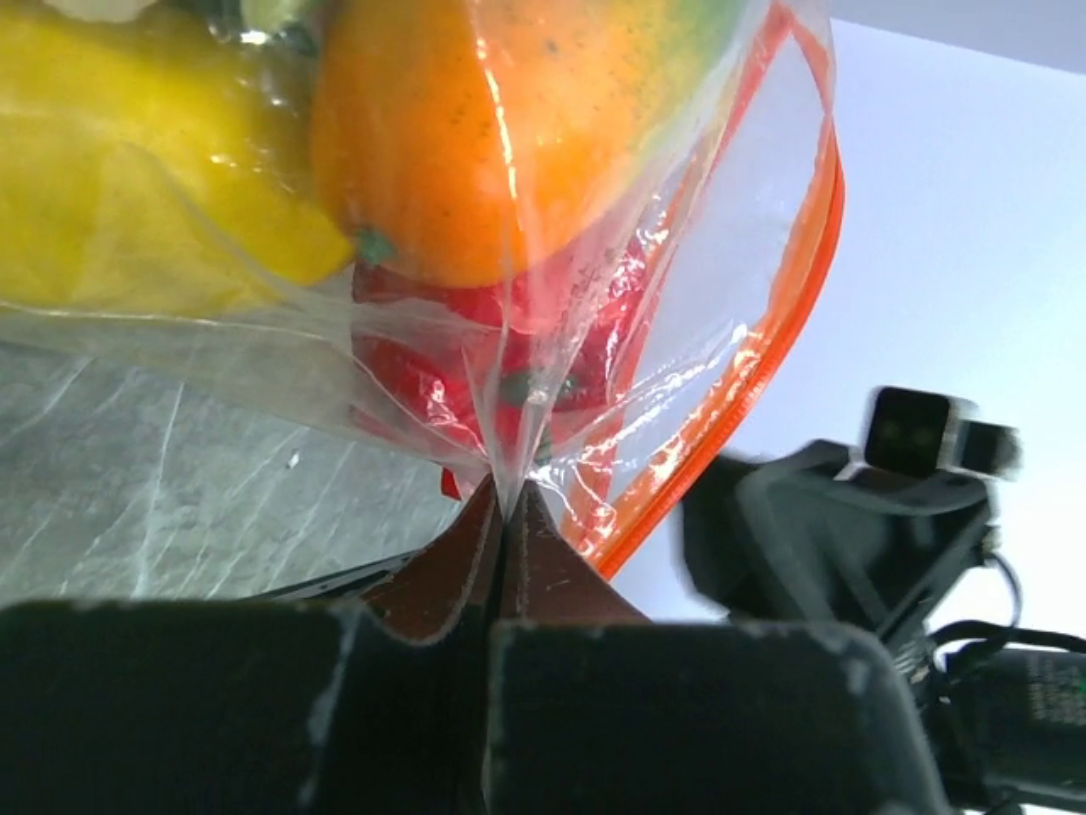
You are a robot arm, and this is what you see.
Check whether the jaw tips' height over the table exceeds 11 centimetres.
yes
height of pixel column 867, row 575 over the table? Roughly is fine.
25 centimetres
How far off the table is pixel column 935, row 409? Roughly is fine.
28 centimetres
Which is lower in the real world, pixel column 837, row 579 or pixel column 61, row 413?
pixel column 61, row 413
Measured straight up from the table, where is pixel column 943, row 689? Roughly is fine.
31 centimetres
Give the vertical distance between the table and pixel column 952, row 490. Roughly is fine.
28 centimetres
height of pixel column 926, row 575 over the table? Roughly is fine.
27 centimetres
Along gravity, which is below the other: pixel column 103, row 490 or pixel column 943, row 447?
pixel column 103, row 490
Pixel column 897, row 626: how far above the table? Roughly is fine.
27 centimetres
